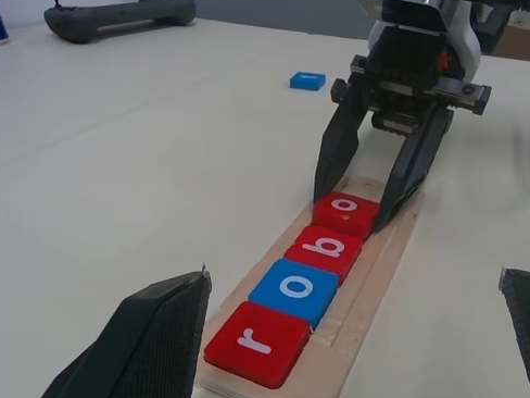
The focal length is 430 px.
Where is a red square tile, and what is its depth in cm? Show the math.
Position in the image: (259, 345)
Edge pixels: (222, 327), (296, 358)
Apparent size = sqrt((296 - 222)**2 + (358 - 327)**2) = 80 px
True size ~ 3.2 cm
Depth = focal length * true size / apparent size = 430 * 3.2 / 80 = 17.2 cm
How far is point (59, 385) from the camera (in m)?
0.061
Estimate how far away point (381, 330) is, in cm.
18.3
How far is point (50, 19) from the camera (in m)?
0.556
